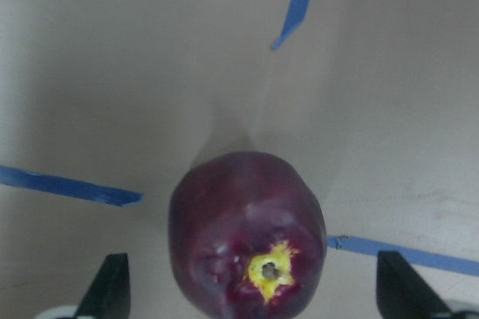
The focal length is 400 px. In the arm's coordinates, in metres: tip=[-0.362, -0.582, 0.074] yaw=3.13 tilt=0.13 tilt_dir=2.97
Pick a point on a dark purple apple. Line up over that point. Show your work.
Dark purple apple: pixel (248, 235)
Going straight down, the gripper lands at: (250, 260)
Offset right in the image ≈ 0.000 m
Offset up in the image ≈ 0.010 m
Image right, in the arm's axes = (cos(yaw), sin(yaw)) = (cos(3.13), sin(3.13)) = (-1.000, 0.012)
Image up, in the arm's axes = (-sin(yaw), cos(yaw)) = (-0.012, -1.000)
Move = offset right * image right + offset up * image up = 0.000 * (-1.000, 0.012) + 0.010 * (-0.012, -1.000) = (0.000, -0.010) m
New position = tip + move = (-0.362, -0.582) + (0.000, -0.010) = (-0.362, -0.592) m
Length of the move = sqrt(0.000^2 + (-0.010)^2) = 0.010 m
Lined up already (within 0.02 m)? 0.010 < 0.02, so yes
